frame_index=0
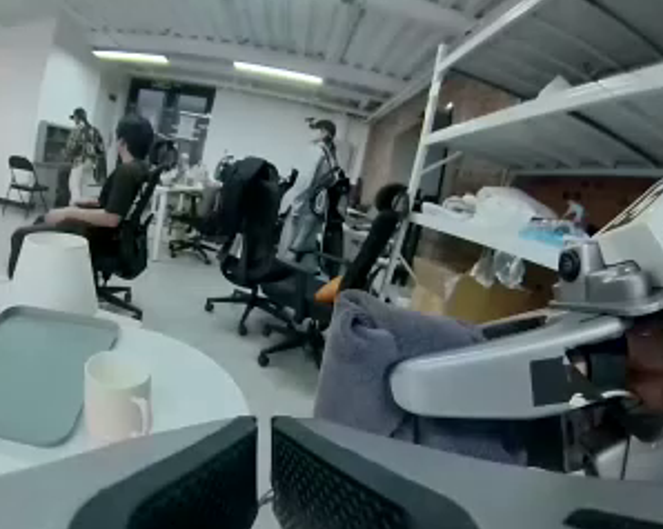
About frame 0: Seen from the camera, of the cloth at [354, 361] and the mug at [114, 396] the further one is the mug.
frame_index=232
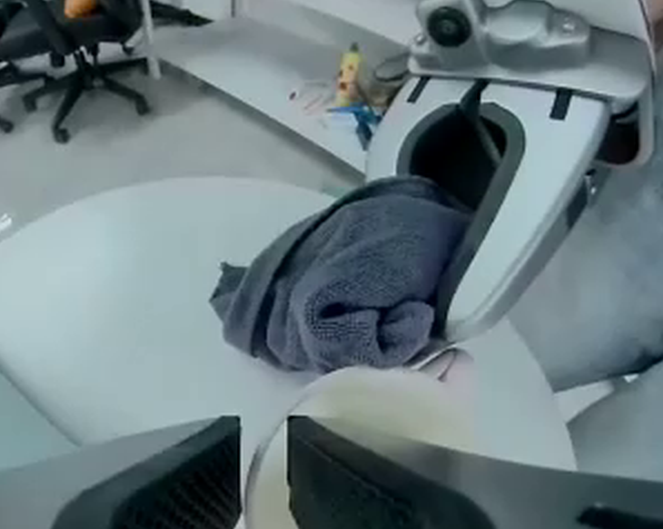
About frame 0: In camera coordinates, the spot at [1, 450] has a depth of 233 mm.
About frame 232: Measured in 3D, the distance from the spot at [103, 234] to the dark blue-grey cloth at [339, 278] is 193 mm.
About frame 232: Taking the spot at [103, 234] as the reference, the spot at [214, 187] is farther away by 42 mm.
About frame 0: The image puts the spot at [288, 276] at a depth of 2136 mm.
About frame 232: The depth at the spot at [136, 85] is 1283 mm.
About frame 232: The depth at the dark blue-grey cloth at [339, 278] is 106 mm.
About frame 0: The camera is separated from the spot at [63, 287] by 553 mm.
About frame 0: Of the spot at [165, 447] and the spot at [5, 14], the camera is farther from the spot at [5, 14].
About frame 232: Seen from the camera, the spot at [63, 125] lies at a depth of 1070 mm.
